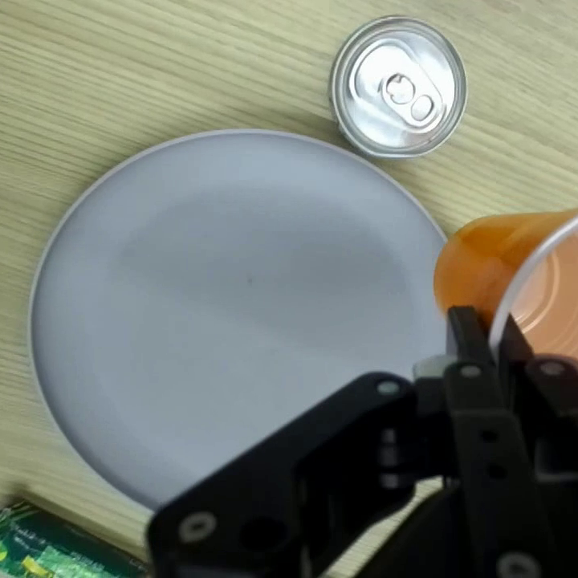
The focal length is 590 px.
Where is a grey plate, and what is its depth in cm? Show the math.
Position in the image: (234, 286)
Edges: (39, 387), (408, 193)
Size in the image = √((408 − 39)² + (387 − 193)²) = 417 px
Physical size ≈ 24.8 cm
Depth = focal length × physical size ÷ size in the image = 590 × 24.8 ÷ 417 = 35.1 cm
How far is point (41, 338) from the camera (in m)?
0.345
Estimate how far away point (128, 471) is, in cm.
37.8
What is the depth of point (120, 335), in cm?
35.6
